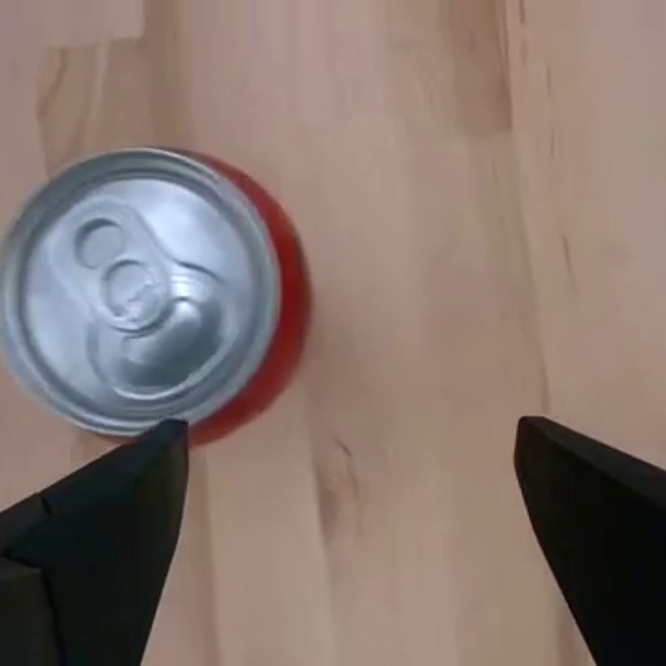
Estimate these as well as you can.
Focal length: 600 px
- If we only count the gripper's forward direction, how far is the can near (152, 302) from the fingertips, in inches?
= 0.6
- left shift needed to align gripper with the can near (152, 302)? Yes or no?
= yes
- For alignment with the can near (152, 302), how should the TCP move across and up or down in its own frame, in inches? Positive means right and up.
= [-1.6, 0.8]
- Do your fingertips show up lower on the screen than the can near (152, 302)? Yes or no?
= yes
